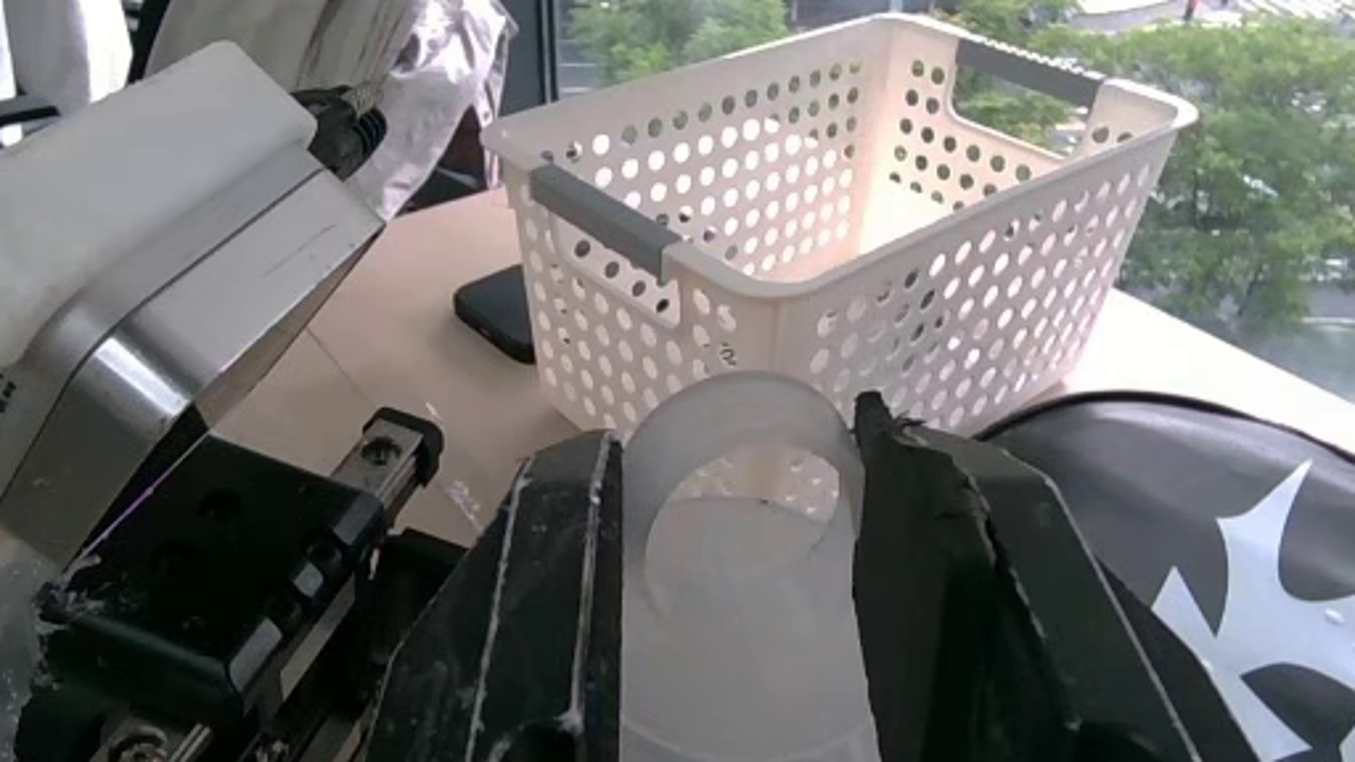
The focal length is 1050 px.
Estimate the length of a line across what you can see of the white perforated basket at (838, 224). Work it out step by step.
Actual size ~ 25.0 cm
Endpoints: (520, 224), (1136, 224)
Apparent size = 1136 - 520 = 616 px
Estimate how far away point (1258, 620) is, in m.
0.337
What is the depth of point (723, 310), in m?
0.311
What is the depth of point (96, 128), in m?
0.100
